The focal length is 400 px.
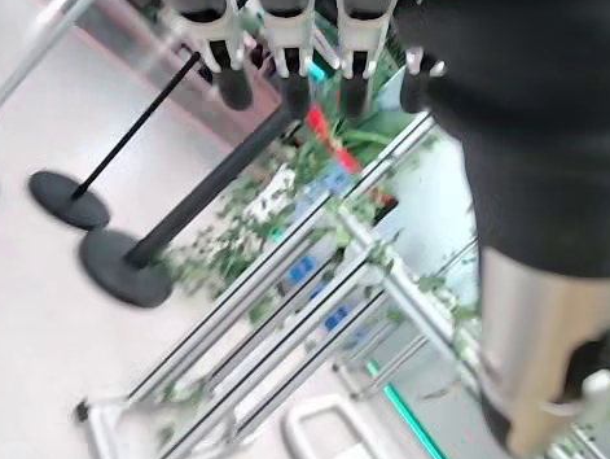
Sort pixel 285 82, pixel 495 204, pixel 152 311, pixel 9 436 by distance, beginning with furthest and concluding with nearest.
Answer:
pixel 152 311, pixel 9 436, pixel 285 82, pixel 495 204

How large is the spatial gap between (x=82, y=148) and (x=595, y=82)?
1.837 metres

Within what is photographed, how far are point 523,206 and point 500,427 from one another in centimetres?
9.6

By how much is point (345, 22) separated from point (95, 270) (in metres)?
1.244

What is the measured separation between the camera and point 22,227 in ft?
3.817

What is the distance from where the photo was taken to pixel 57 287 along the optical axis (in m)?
1.079

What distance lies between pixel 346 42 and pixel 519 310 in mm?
97

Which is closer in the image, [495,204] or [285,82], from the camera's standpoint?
[495,204]

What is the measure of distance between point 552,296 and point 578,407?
0.162 feet

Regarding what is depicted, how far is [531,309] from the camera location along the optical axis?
9.9 cm

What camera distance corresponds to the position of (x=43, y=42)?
92.4 cm

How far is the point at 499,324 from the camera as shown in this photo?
11.0cm

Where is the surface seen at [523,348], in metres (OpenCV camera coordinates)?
(0.062, 0.034, 0.108)

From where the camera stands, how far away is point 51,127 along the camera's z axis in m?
1.610

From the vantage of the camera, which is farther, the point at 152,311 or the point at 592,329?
the point at 152,311

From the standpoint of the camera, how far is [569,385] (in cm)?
11.0

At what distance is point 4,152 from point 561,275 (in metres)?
1.602

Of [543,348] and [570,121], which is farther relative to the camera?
[543,348]

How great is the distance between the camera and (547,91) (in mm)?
58

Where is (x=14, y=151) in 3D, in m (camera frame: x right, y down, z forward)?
(-0.901, -0.244, 1.379)

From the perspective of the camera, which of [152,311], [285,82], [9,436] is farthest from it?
[152,311]

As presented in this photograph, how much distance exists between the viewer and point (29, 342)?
91.8cm

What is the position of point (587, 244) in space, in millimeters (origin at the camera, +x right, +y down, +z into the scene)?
(60, 3, 81)
